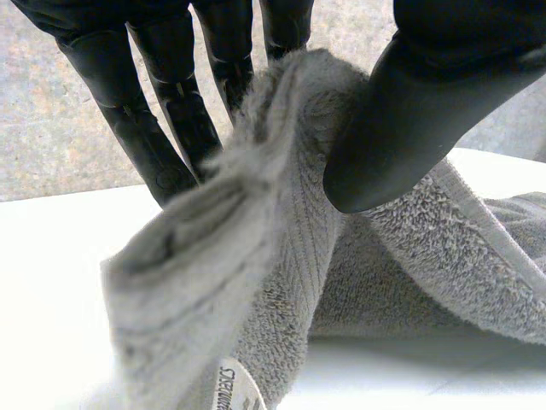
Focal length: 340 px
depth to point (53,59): 19.8 inches
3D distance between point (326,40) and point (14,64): 21.2 inches
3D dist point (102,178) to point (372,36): 24.2 inches
